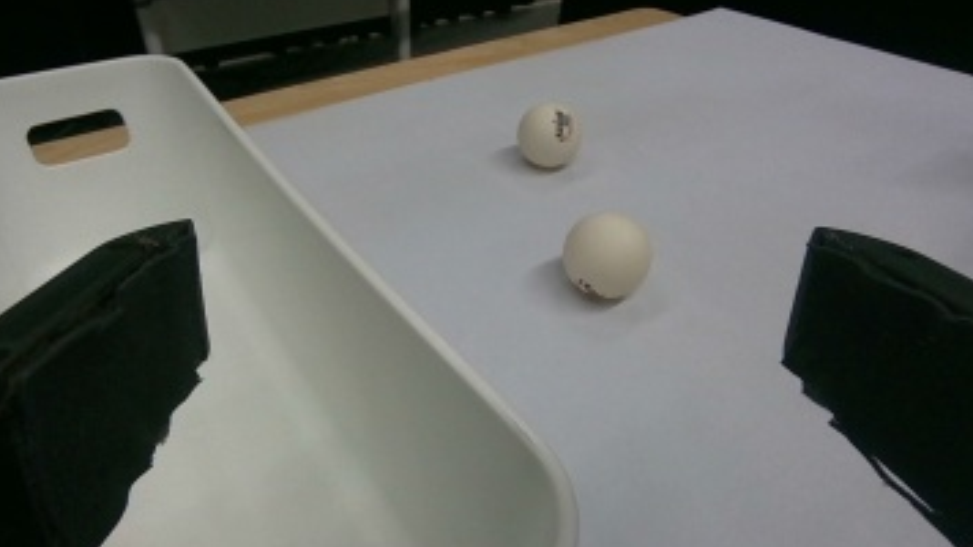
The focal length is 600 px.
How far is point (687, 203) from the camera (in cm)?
35.2
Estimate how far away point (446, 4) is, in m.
2.523
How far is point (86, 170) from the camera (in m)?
0.280
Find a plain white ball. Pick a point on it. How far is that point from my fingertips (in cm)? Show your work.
Where the fingertips would meet: pixel (490, 264), depth: about 11.4 cm
Plain white ball: pixel (608, 258), depth: about 26.2 cm
Ahead = object depth - fingertip depth = 26.2 - 11.4 = 14.8 cm
Right of the fingertips: about 6.4 cm
Down from the fingertips: about 0.7 cm
Total distance = sqrt(ahead^2 + right^2 + down^2) = sqrt(14.8^2 + 6.4^2 + 0.7^2) = 16.1 cm
